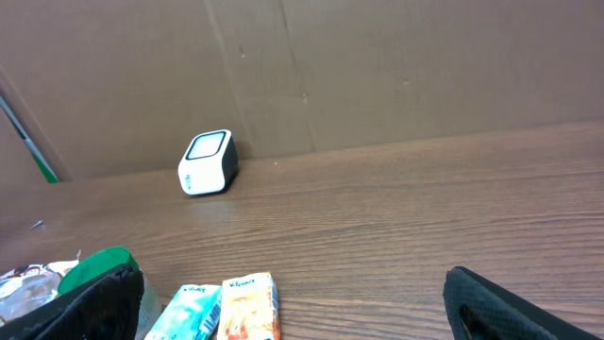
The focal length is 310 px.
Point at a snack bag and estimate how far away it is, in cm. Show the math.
Position in the image: (250, 305)
Endpoints: (222, 306), (277, 306)
Size in the image = 277 - 222 = 55 px
Actual size ≈ 5.3 cm
Depth = focal length * actual size / size in the image = 310 * 5.3 / 55 = 29.9 cm
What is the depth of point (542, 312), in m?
0.068
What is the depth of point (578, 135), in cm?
46.7
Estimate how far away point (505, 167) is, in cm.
43.9
